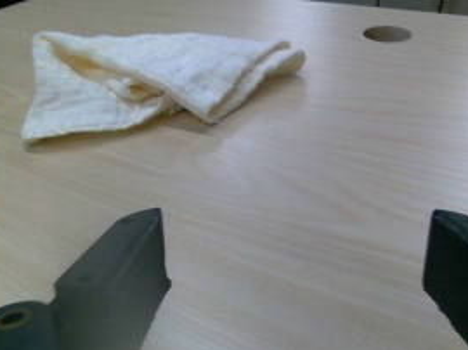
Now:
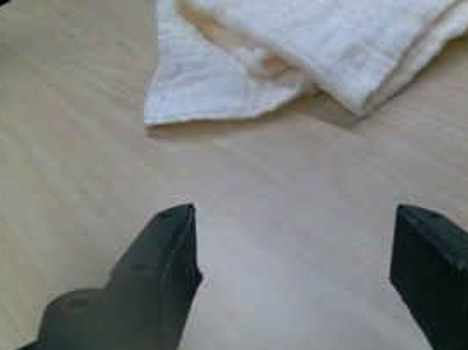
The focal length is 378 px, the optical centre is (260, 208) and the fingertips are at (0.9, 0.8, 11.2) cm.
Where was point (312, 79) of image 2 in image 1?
[169, 97]
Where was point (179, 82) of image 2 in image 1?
[56, 106]
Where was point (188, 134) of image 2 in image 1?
[66, 147]
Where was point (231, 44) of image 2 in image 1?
[102, 78]
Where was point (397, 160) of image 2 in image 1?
[244, 150]
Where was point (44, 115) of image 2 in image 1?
out of view
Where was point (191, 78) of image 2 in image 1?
[67, 103]
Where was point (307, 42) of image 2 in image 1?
[164, 71]
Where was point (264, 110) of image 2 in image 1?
[133, 122]
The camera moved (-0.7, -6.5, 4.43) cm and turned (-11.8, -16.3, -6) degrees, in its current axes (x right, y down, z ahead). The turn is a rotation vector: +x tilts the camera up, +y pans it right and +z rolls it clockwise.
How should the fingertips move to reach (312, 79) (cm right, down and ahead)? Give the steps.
Match in image 1: (169, 97)
Lens distortion: small
With the camera's turn undone = (169, 97) rotated by (11.8, 16.3, 6) degrees = (292, 5)
Shift in y = 5 - 79 = -74 px
Pixels from centre = 5 - 208 = -203 px
Depth = (focal length · move down - pixels from centre · move ahead) / shift = (378 · (-6.5) - (-203) · 4.43) / (-74) = (-2457 - (-899.29)) / (-74) = -1557.71 / (-74) = 21.1 cm
Right of the camera = (x - centre x) · depth / focal length = (312 - 260) · 21.1 / 378 = 2.9 cm
Down from the camera = (y - centre y) · depth / focal length = (79 - 208) · 21.1 / 378 = -7.2 cm
From the fingertips = (right, down, depth) - fingertips = (2.9, -7.2, 21.1) - (0.9, 0.8, 11.2) = (2.0, -8.0, 9.9) cm
Would the fingertips close on that exact spot? no
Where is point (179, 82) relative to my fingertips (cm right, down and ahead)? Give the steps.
Match in image 1: (56, 106)
Lens distortion: small
With the camera's turn undone = (56, 106) rotated by (11.8, 16.3, 6) degrees = (184, 16)
Shift in y = 16 - 82 = -66 px
Pixels from centre = 16 - 208 = -192 px
Depth = (focal length · move down - pixels from centre · move ahead) / shift = (378 · (-6.5) - (-192) · 4.43) / (-66) = (-2457 - (-850.56)) / (-66) = -1606.44 / (-66) = 24.3 cm
Right of the camera = (x - centre x) · depth / focal length = (179 - 260) · 24.3 / 378 = -5.2 cm
Down from the camera = (y - centre y) · depth / focal length = (82 - 208) · 24.3 / 378 = -8.1 cm
From the fingertips = (right, down, depth) - fingertips = (-5.2, -8.1, 24.3) - (0.9, 0.8, 11.2) = (-6.1, -8.9, 13.1) cm
Would the fingertips close on that exact spot? no
